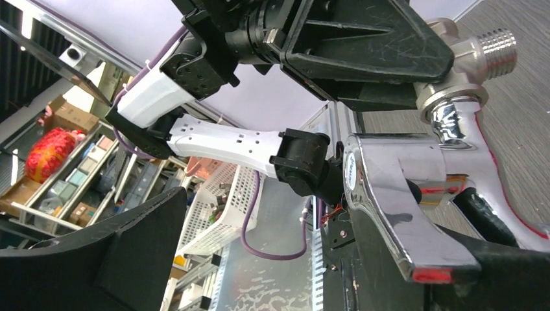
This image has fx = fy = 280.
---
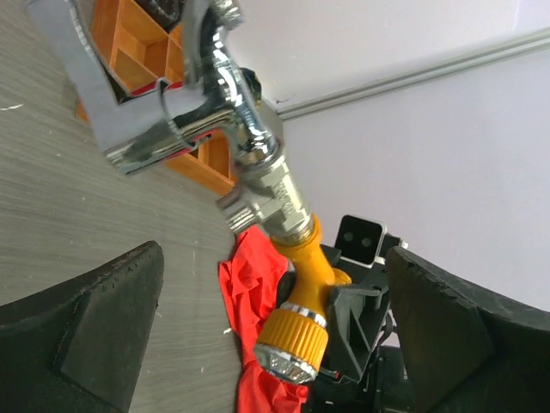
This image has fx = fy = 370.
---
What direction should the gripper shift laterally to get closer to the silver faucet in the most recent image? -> Left.
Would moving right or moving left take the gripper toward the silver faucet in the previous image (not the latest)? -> Right.
